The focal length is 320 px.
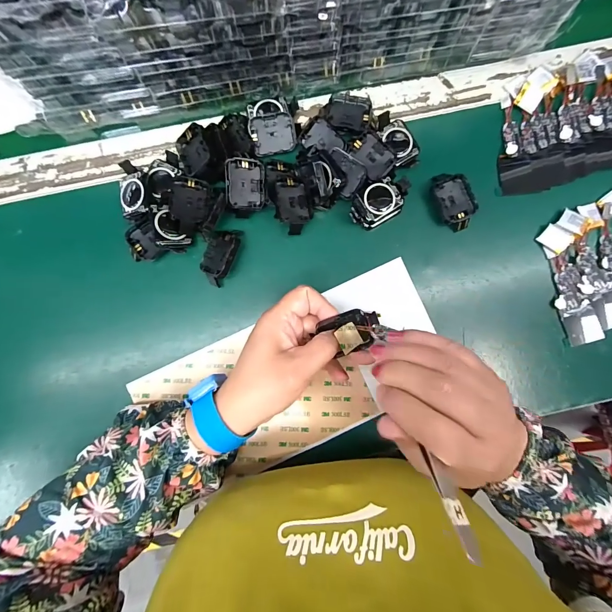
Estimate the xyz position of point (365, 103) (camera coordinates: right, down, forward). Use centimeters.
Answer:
(5.6, -19.0, 29.9)

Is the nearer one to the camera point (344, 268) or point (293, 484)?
point (293, 484)

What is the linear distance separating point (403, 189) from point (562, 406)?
10.05 inches

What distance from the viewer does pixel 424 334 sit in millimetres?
202

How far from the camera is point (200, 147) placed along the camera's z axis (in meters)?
0.292

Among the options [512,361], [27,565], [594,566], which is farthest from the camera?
[512,361]

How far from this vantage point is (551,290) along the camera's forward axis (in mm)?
301

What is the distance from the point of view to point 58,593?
7.77 inches

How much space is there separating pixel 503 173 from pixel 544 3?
0.124m

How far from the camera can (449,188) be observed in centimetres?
29.7

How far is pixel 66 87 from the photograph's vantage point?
0.864ft

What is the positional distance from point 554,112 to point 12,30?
17.53 inches

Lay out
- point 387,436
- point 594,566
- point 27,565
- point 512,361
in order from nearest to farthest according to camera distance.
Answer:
1. point 387,436
2. point 27,565
3. point 594,566
4. point 512,361

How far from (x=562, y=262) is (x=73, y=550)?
1.495ft

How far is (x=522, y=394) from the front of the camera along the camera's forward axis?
298 mm

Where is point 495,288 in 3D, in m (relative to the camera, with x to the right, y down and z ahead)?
(0.179, -0.016, 0.300)

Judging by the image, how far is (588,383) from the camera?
0.995 feet

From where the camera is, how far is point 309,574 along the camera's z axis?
7.20 inches

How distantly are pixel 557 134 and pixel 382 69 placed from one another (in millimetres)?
176

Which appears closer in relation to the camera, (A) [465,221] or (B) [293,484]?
(B) [293,484]

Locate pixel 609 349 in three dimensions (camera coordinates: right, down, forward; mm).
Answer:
(290, 41, 302)

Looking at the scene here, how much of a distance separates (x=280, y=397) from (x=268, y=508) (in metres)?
0.073

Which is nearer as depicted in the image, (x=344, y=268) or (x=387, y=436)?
(x=387, y=436)
